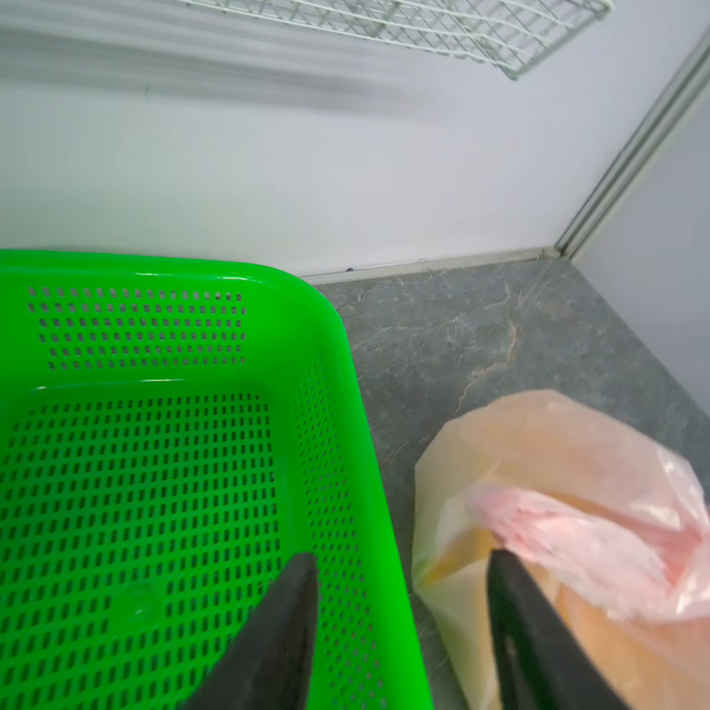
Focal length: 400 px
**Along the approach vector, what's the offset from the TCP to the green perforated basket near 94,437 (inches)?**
~6.7 in.

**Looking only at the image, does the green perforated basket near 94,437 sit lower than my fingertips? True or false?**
False.

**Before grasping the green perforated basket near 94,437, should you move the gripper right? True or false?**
False.

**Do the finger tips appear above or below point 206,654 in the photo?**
Above.

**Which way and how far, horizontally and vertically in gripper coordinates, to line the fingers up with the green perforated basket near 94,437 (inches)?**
Left 8.6 in, then down 3.8 in.

